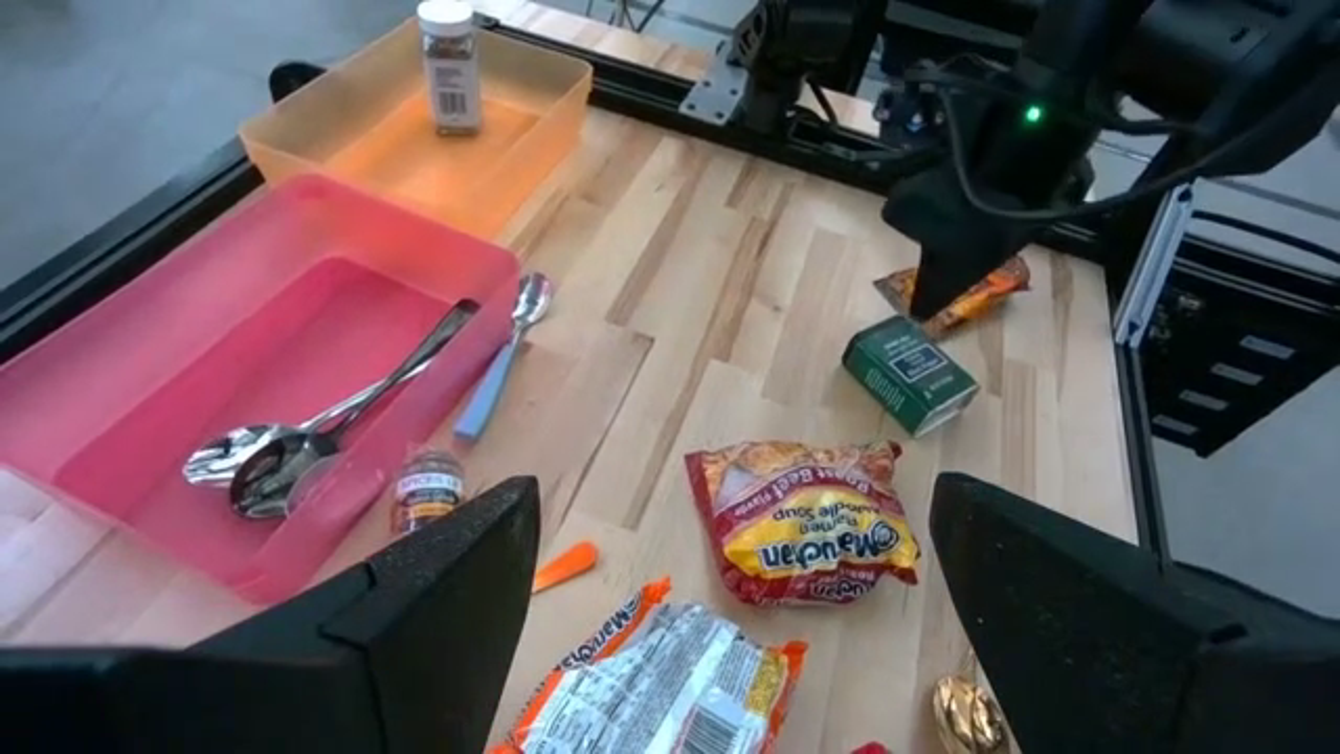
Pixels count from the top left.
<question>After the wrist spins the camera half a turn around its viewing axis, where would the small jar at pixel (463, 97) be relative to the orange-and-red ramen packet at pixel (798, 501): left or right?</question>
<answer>right</answer>
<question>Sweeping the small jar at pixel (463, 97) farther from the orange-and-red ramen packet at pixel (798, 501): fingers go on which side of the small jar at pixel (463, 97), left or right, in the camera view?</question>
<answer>right</answer>
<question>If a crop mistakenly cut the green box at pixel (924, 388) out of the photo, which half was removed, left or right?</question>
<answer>right</answer>
